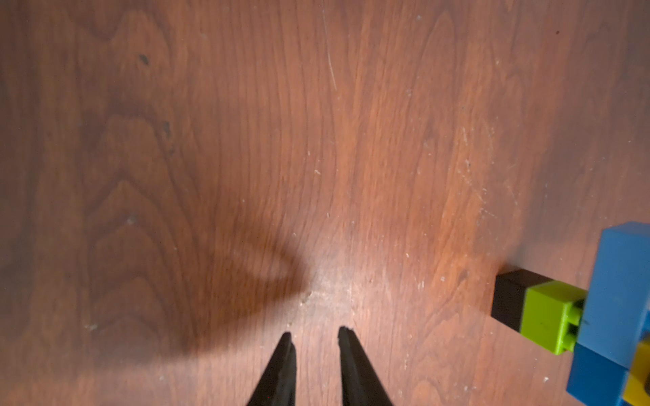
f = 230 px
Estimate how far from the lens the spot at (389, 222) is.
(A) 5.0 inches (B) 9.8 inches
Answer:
(A)
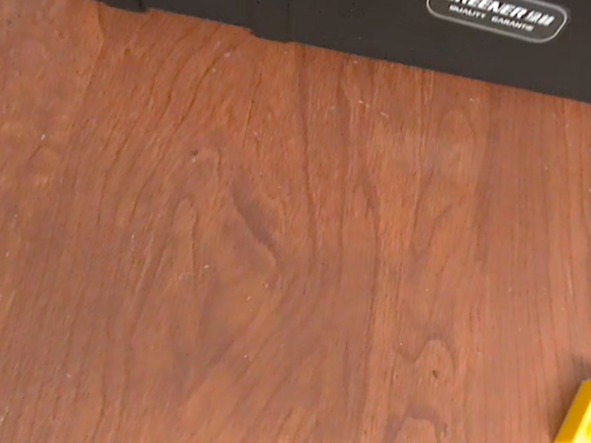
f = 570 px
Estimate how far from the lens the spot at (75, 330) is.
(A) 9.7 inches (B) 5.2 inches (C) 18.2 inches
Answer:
(A)
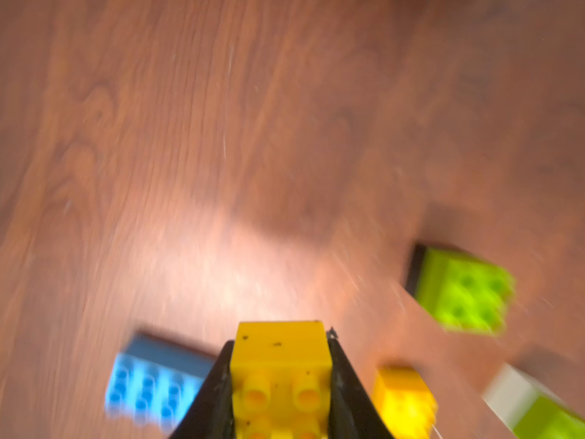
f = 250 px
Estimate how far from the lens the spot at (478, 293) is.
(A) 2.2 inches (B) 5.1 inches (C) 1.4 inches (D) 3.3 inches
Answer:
(B)
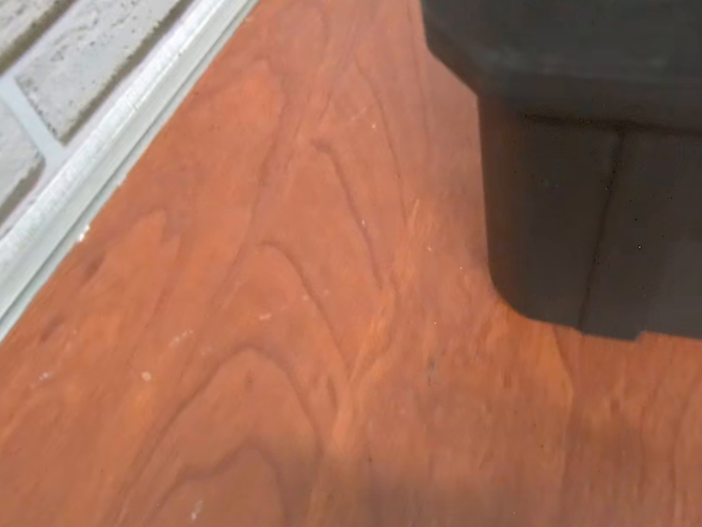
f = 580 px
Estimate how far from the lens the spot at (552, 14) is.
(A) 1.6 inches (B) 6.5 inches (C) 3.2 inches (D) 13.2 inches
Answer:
(C)
